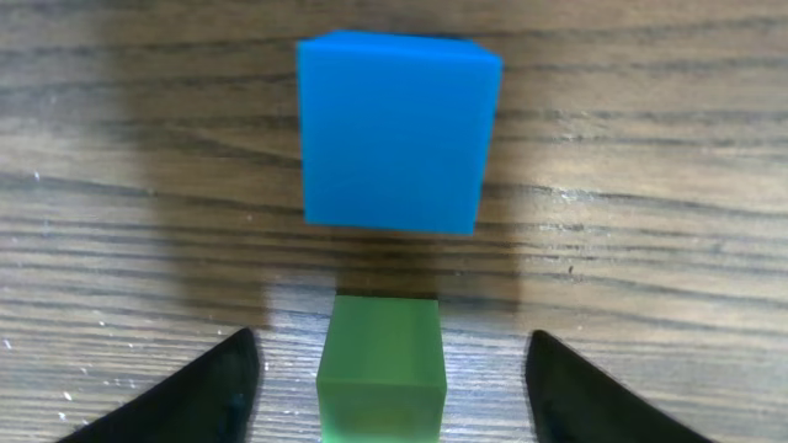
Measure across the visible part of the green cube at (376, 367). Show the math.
Actual span ≈ 2.6 cm
Edge pixels: (319, 367), (445, 367)
Span in the image = 445 - 319 = 126 px
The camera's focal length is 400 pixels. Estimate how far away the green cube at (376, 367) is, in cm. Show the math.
Distance from the camera = focal length × actual span / span in the image = 400 × 2.6 / 126 = 8.3 cm
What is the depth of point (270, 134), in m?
0.084
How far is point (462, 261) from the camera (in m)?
0.097
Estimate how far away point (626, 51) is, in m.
0.074
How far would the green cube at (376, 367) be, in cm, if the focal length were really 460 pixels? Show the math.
Distance from the camera = focal length × actual span / span in the image = 460 × 2.6 / 126 = 9.5 cm
